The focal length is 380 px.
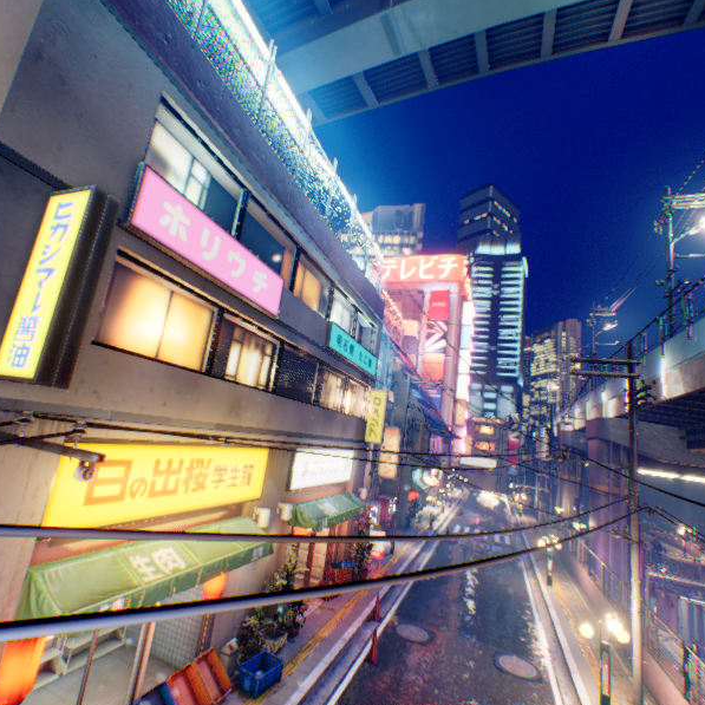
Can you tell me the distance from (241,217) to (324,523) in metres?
9.46

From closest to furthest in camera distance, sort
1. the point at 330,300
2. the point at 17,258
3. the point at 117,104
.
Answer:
the point at 17,258
the point at 117,104
the point at 330,300

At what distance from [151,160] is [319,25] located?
1540 cm

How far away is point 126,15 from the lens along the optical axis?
5865 millimetres

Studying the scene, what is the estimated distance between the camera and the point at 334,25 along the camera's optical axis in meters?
16.9

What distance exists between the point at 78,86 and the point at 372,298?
13527 millimetres

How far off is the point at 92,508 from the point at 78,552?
716 mm

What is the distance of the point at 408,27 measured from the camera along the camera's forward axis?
16176 millimetres

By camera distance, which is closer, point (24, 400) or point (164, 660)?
point (24, 400)

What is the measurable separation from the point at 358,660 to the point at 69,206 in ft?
41.7

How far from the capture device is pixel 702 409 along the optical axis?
17.6 metres

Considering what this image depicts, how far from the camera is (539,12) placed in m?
15.1

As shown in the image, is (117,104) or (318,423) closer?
(117,104)

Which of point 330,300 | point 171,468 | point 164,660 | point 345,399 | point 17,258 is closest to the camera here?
point 17,258

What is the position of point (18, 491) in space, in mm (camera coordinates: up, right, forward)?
(-1809, -4344, 4791)

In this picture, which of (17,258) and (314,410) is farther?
(314,410)

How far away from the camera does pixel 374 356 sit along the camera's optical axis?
18.4 metres

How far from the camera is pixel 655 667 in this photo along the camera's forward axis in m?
10.5

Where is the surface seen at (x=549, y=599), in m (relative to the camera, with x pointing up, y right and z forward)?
(-11.14, 8.87, 17.22)

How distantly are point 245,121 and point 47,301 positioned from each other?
21.0ft

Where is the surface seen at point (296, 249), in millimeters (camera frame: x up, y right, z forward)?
(3132, -1708, 11500)

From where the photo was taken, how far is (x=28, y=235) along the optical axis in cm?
478

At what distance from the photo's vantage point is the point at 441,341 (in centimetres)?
5094
